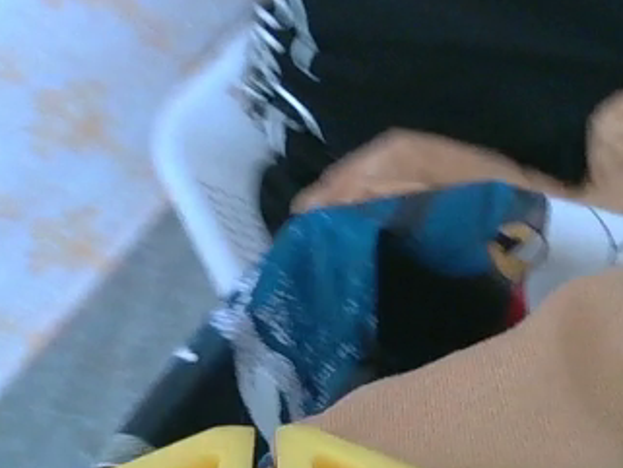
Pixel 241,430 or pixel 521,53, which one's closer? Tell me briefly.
Should be pixel 241,430.
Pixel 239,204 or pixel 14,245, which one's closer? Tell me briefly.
Should be pixel 239,204.
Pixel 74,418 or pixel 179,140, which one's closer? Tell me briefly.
Should be pixel 179,140.
